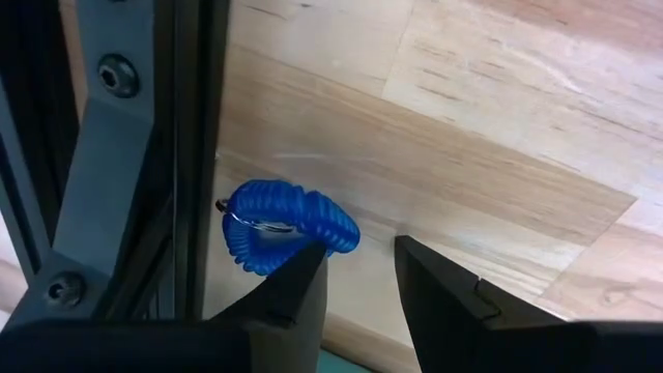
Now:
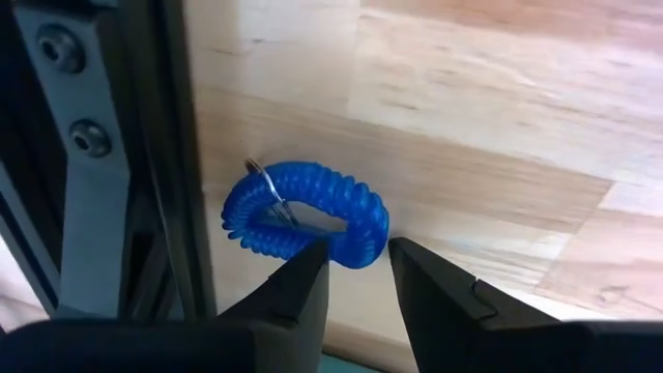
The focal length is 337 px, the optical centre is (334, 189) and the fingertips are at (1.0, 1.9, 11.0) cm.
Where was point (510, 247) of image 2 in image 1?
[520, 252]
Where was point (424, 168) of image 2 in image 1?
[450, 161]
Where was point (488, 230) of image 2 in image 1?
[501, 233]
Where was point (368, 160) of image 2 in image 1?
[395, 145]
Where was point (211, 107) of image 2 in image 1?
[243, 69]
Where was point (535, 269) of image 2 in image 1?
[541, 279]
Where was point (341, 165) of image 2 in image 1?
[367, 147]
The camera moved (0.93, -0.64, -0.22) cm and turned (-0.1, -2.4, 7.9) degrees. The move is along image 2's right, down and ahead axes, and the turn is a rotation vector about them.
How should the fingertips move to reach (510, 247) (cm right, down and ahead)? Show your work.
Match in image 1: (520, 252)
Lens distortion: small
With the camera's turn undone = (520, 252) rotated by (0.1, 2.4, -7.9) degrees = (546, 225)
Disparity in x = 546 - 510 = 36 px
Pixels from centre = 546 - 334 = 212 px
Depth = (focal length * move right - pixels from centre * move ahead) / disparity = (337 * 0.93 - 212 * (-0.22)) / 36 = (313.41 - (-46.64)) / 36 = 360.05 / 36 = 10.0 cm
Right of the camera = (x - centre x) * depth / focal length = (510 - 334) * 10.0 / 337 = 5.2 cm
Down from the camera = (y - centre y) * depth / focal length = (247 - 189) * 10.0 / 337 = 1.7 cm
From the fingertips = (right, down, depth) - fingertips = (5.2, 1.7, 10.0) - (1.0, 1.9, 11.0) = (4.2, -0.2, -1.0) cm
Between the fingers? maybe
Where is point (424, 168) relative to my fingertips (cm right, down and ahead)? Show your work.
Match in image 1: (450, 161)
Lens distortion: small
With the camera's turn undone = (450, 161) rotated by (0.1, 2.4, -7.9) degrees = (461, 143)
Disparity in x = 461 - 424 = 37 px
Pixels from centre = 461 - 334 = 127 px
Depth = (focal length * move right - pixels from centre * move ahead) / disparity = (337 * 0.93 - 127 * (-0.22)) / 37 = (313.41 - (-27.94)) / 37 = 341.35 / 37 = 9.2 cm
Right of the camera = (x - centre x) * depth / focal length = (424 - 334) * 9.2 / 337 = 2.5 cm
Down from the camera = (y - centre y) * depth / focal length = (168 - 189) * 9.2 / 337 = -0.6 cm
From the fingertips = (right, down, depth) - fingertips = (2.5, -0.6, 9.2) - (1.0, 1.9, 11.0) = (1.5, -2.5, -1.8) cm
Between the fingers? no
